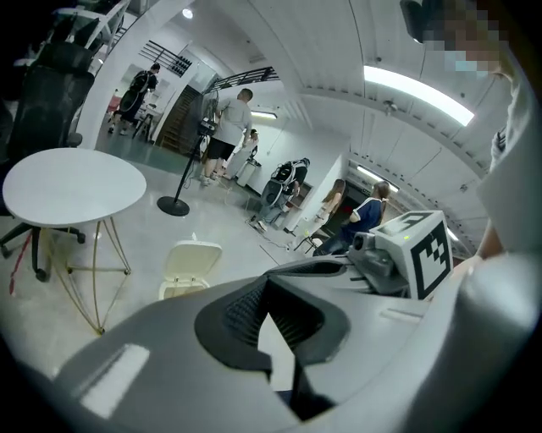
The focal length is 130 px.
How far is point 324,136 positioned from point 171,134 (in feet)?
12.741

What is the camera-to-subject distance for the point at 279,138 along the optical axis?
135.38 inches

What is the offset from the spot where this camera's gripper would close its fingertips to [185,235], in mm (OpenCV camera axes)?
(-844, 146, 1036)

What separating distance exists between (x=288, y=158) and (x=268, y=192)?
1.649 metres

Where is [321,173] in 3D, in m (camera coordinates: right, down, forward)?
(1.234, -0.992, 2.797)

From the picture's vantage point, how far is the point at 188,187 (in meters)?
1.739

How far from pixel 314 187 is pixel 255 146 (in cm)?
191.2

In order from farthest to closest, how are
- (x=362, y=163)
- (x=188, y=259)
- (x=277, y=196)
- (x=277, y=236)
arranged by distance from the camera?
(x=362, y=163), (x=277, y=236), (x=277, y=196), (x=188, y=259)

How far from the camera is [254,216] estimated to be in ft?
7.992

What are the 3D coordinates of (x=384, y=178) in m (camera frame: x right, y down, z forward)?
(2.929, -0.965, 2.527)

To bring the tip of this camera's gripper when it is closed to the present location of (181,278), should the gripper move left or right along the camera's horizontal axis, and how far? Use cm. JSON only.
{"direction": "left", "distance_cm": 34.9}

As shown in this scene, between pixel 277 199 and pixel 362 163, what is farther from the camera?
pixel 362 163

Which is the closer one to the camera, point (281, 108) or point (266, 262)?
point (266, 262)

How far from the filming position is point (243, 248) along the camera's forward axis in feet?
5.154

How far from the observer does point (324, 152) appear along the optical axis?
2779mm

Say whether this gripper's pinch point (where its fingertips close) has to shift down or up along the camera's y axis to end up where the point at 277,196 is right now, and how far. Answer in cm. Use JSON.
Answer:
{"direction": "up", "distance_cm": 37.4}

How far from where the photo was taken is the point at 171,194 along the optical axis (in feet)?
5.148

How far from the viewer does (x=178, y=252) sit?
33.6 cm

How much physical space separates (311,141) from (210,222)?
10.079 feet

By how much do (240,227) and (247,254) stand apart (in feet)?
1.953

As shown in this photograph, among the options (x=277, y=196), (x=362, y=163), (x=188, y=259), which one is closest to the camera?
(x=188, y=259)

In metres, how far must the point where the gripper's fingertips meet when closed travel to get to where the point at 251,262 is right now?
1.395

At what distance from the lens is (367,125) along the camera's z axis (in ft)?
5.856

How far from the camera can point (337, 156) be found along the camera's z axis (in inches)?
103.98

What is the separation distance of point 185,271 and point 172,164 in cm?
220.3

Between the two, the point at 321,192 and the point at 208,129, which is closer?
the point at 208,129

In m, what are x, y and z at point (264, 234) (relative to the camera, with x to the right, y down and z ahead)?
(-0.078, 0.345, 2.292)
